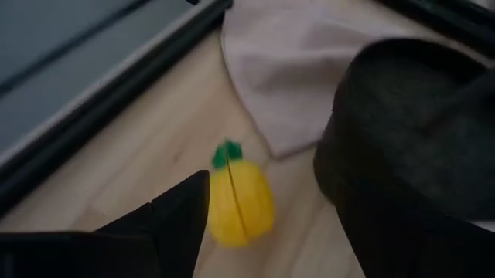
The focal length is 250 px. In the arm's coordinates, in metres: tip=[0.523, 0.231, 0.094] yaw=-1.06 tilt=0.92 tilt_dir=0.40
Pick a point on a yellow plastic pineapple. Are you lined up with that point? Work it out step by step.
Yellow plastic pineapple: at (241, 215)
Spot straight below the gripper: (254, 216)
Error right in the picture: about -0.008 m
Error up in the picture: about 0.000 m
Picture right, in the arm's axes = (cos(yaw), sin(yaw)) = (cos(-1.06), sin(-1.06)) = (0.489, -0.872)
Picture up, in the arm's axes = (-sin(yaw), cos(yaw)) = (0.872, 0.489)
Move = error right * picture right + error up * picture up = -0.008 * (0.489, -0.872) + 0.000 * (0.872, 0.489) = (-0.004, 0.007) m
Goal = tip + move = (0.523, 0.231) + (-0.004, 0.007) = (0.519, 0.238) m
Distance to move = sqrt((-0.004)^2 + 0.007^2) = 0.008 m
Lined up (within 0.02 m)? 0.008 < 0.02, so yes
